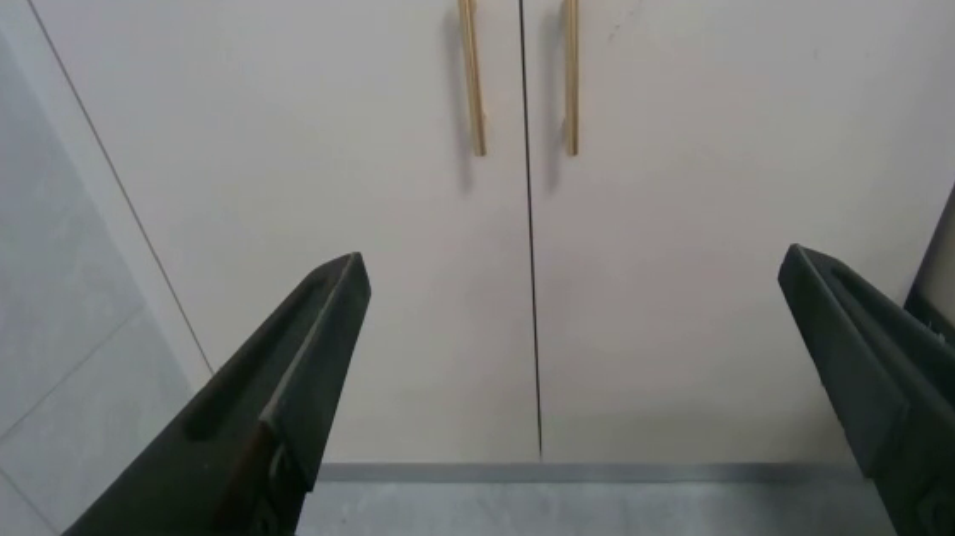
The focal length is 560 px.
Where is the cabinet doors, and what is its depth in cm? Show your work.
Location: (538, 201)
Edge pixels: (533, 221), (937, 221)
Span in pixels = 937 - 533 = 404 px
True span ≈ 39.2 cm
Distance = focal length × true span / span in pixels = 560 × 39.2 / 404 = 54.3 cm
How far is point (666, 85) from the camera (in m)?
0.46
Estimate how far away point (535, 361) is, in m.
0.64
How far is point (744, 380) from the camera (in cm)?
66.1
